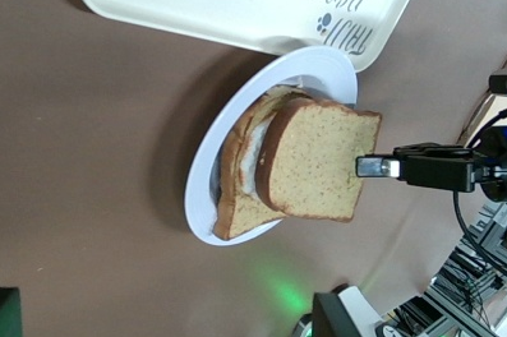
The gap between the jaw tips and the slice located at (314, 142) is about thirty-two centimetres.
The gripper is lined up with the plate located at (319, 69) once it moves twelve centimetres to the right and nine centimetres up.
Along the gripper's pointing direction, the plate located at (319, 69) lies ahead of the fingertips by twenty-nine centimetres.
